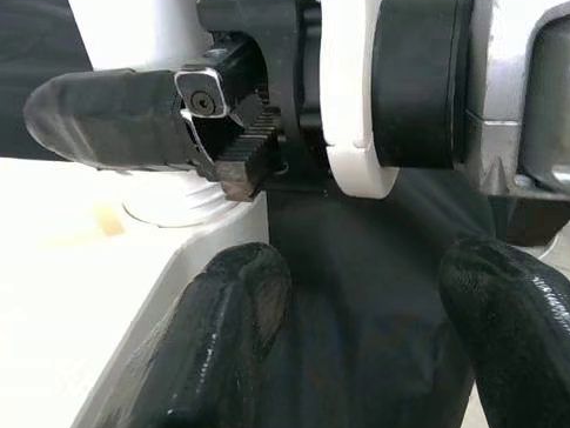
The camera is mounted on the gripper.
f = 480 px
### So how much further back is pixel (420, 232) than pixel (516, 53), then? Report lengths in cm. Reply in plain English.
10.8 cm, approximately.

### I wonder if pixel (493, 9) is further away from the camera than pixel (246, 181).
No

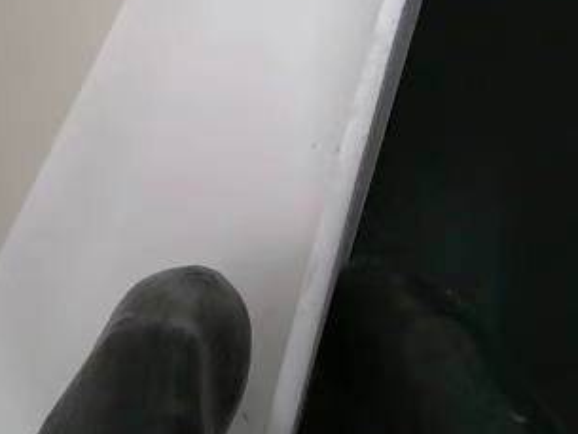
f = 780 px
### So how much further back is pixel (105, 101) than pixel (148, 397), then? Report lengths in cm. Reply in plain English.
8.9 cm, approximately.

### I wonder if pixel (486, 262) is further away from the camera than pixel (234, 370).
Yes

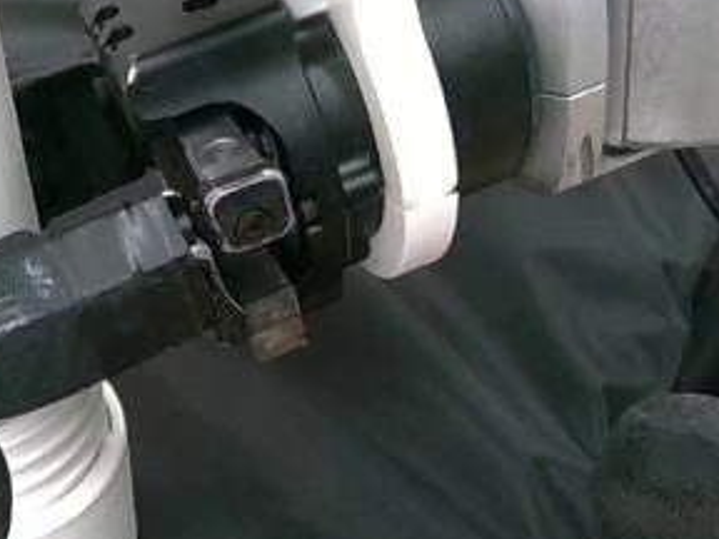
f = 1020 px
### So how much further back is pixel (475, 330) than pixel (288, 138), then? Report lengths in cm. Reply in plain English.
11.6 cm, approximately.

### I wonder if pixel (383, 525) is further away from the camera than pixel (51, 145).
Yes

